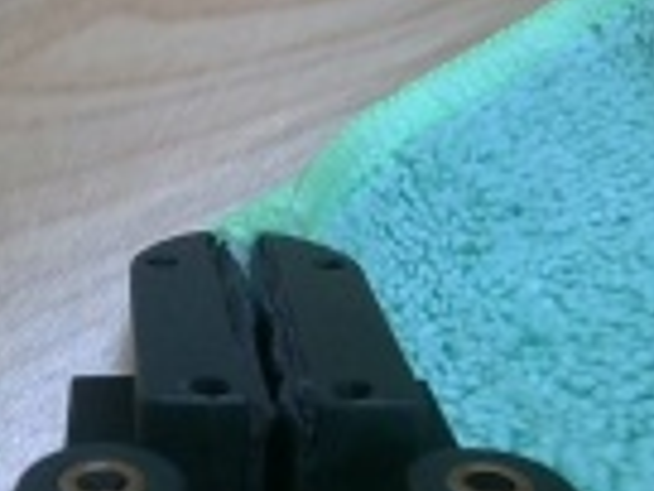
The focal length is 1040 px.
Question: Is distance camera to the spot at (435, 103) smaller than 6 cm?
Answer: No.

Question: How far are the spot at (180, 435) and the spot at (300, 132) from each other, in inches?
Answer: ~3 in.

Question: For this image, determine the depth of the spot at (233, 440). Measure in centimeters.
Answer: ~8 cm.

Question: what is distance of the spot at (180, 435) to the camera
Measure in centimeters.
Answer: ~8 cm.

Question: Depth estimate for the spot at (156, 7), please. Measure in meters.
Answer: ~0.14 m.

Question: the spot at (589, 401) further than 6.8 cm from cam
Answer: Yes.

